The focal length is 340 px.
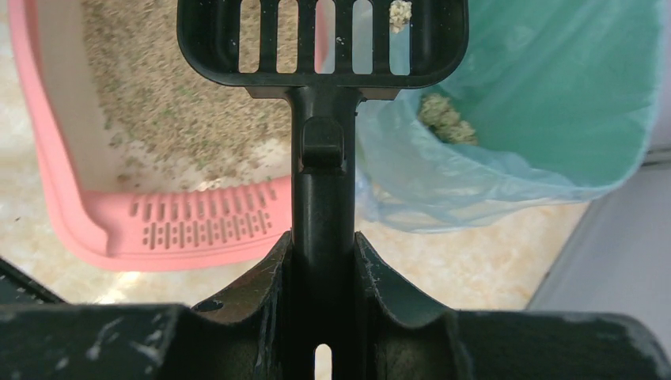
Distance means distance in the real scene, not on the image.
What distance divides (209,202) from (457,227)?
0.235 metres

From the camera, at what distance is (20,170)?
0.375 meters

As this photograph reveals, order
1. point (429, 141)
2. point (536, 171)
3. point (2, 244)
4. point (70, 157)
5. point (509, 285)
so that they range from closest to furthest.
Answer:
point (429, 141), point (536, 171), point (70, 157), point (2, 244), point (509, 285)

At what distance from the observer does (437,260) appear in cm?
49.1

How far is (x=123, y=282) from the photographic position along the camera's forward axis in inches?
15.54

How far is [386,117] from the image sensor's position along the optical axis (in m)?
0.216

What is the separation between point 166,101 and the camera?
0.403m

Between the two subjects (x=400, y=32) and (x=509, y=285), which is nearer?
(x=400, y=32)

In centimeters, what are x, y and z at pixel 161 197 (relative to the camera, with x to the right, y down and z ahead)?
(-17.0, 0.5, 33.1)

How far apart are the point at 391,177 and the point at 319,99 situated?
0.489 ft

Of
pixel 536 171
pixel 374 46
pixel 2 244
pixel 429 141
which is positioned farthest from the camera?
pixel 2 244

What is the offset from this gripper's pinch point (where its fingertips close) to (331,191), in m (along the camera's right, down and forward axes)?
(0.002, -0.021, -0.034)

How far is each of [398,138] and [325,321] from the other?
0.449 feet

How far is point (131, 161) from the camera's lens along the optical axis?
0.400 m

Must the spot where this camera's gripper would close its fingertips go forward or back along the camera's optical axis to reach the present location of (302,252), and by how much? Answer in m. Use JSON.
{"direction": "back", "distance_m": 0.033}

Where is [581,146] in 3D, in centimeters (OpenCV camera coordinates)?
(21.1, -4.0, 29.0)

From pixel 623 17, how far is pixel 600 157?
0.119 m

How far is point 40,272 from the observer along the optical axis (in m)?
0.376

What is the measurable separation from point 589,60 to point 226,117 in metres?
0.380

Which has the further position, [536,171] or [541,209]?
[541,209]

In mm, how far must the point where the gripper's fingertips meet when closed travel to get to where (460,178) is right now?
114

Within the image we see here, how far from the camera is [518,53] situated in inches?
13.96

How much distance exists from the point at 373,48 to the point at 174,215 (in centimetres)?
27.2

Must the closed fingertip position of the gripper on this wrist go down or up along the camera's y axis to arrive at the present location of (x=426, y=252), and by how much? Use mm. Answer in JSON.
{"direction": "down", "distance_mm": 65}

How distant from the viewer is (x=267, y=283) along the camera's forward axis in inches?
3.54

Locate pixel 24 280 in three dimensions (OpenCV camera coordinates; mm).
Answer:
(-342, 97, 371)
